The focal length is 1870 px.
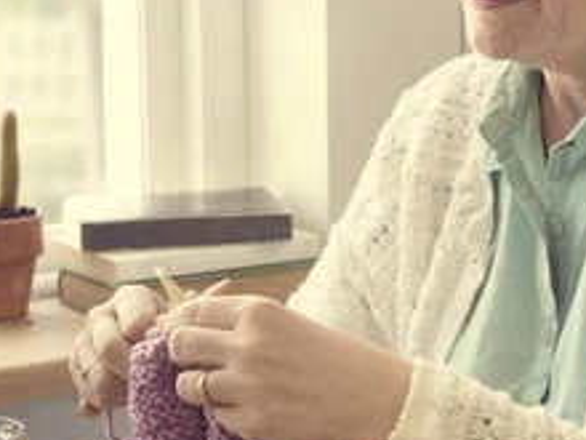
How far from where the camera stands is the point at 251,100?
84.2 inches

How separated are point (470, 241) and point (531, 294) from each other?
0.07 meters

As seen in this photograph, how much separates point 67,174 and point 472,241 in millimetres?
743

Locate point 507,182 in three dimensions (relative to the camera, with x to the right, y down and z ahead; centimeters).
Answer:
(17, -3, 150)

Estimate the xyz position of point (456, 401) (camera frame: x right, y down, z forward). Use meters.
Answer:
(0.10, 0.11, 1.15)

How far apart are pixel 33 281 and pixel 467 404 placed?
94 centimetres

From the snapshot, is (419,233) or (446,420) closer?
(446,420)

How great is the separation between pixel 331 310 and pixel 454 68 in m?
0.23

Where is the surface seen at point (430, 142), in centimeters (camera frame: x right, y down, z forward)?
(11, -6, 157)

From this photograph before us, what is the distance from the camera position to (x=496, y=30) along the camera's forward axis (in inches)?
54.5

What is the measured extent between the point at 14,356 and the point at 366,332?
1.25 feet

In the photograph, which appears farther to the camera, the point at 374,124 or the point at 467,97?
the point at 374,124

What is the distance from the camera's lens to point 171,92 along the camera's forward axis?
2.14 meters

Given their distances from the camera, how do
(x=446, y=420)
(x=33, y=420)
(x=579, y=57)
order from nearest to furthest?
(x=446, y=420) < (x=579, y=57) < (x=33, y=420)

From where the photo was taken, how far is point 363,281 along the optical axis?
1603mm

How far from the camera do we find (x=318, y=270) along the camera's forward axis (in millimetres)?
1672

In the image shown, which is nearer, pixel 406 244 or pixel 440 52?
pixel 406 244

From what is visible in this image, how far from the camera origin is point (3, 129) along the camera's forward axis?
186 cm

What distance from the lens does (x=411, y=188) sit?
5.10 ft

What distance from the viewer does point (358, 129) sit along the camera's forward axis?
2026 mm

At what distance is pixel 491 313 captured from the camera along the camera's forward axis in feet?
4.85

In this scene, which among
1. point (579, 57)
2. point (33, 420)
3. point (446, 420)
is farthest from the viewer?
point (33, 420)

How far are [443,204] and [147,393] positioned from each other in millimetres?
401
